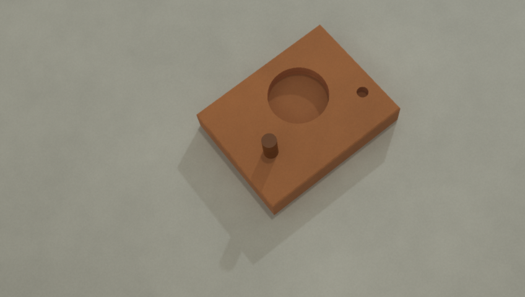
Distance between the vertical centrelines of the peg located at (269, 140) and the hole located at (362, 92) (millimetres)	49 millimeters
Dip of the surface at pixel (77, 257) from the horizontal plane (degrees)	0°
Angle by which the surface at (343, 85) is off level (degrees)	0°
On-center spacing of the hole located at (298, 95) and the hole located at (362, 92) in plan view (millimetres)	29 millimeters
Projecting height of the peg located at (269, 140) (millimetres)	13 millimeters
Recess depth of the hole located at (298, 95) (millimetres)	7 millimeters
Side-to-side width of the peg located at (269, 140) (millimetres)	7 millimeters
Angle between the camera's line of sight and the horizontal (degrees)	69°
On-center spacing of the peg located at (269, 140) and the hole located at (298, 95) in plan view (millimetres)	29 millimeters
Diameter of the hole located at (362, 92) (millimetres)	5 millimeters
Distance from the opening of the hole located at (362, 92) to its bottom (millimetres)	4 millimeters
